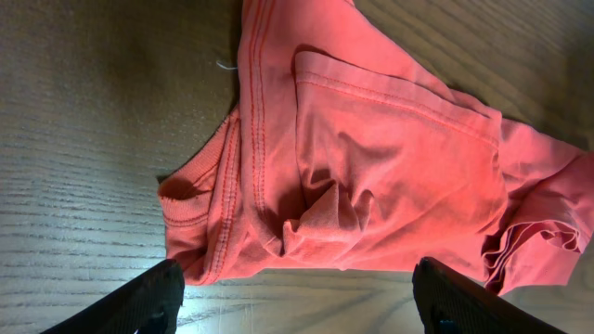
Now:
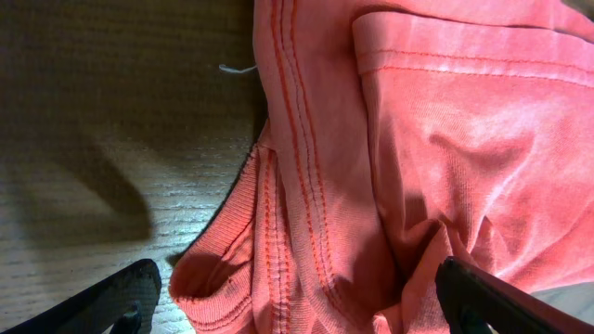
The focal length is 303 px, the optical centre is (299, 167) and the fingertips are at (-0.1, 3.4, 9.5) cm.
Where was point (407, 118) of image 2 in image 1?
[325, 118]
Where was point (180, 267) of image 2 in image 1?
[165, 183]
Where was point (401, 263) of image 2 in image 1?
[307, 201]
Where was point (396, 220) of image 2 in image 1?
[307, 175]
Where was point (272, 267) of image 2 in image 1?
[225, 193]
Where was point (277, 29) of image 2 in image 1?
[251, 49]
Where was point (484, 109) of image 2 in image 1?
[372, 121]
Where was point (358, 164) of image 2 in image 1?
[288, 134]
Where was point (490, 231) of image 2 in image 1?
[370, 199]
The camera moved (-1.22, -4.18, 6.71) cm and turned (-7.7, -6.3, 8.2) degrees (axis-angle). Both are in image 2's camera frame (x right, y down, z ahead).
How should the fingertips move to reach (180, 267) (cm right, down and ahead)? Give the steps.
In image 1: (165, 183)
Lens distortion: small
With the camera's turn undone = (165, 183) rotated by (7.7, 6.3, -8.2) degrees = (204, 158)
Disparity in y = 158 − 267 = -109 px
Pixels from centre = 158 − 167 = -9 px
Depth = (focal length × move down − pixels from centre × move ahead) ÷ disparity = (303 × (-4.18) − (-9) × 6.71) ÷ (-109) = (-1266.54 − (-60.39)) ÷ (-109) = -1206.15 ÷ (-109) = 11.1 cm
Right of the camera = (x − centre x) × depth ÷ focal length = (180 − 299) × 11.1 ÷ 303 = -4.4 cm
Down from the camera = (y − centre y) × depth ÷ focal length = (267 − 167) × 11.1 ÷ 303 = 3.7 cm
From the fingertips = (right, down, depth) − fingertips = (-4.4, 3.7, 11.1) − (-0.1, 3.4, 9.5) = (-4.3, 0.3, 1.6) cm
Is that point where the fingertips would close? maybe
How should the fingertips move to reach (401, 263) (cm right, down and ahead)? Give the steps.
In image 1: (307, 201)
Lens distortion: small
With the camera's turn undone = (307, 201) rotated by (7.7, 6.3, -8.2) degrees = (342, 156)
Disparity in y = 156 − 263 = -107 px
Pixels from centre = 156 − 167 = -11 px
Depth = (focal length × move down − pixels from centre × move ahead) ÷ disparity = (303 × (-4.18) − (-11) × 6.71) ÷ (-107) = (-1266.54 − (-73.81)) ÷ (-107) = -1192.73 ÷ (-107) = 11.1 cm
Right of the camera = (x − centre x) × depth ÷ focal length = (401 − 299) × 11.1 ÷ 303 = 3.7 cm
Down from the camera = (y − centre y) × depth ÷ focal length = (263 − 167) × 11.1 ÷ 303 = 3.5 cm
From the fingertips = (right, down, depth) − fingertips = (3.7, 3.5, 11.1) − (-0.1, 3.4, 9.5) = (3.8, 0.1, 1.6) cm
Is that point where the fingertips would close? maybe
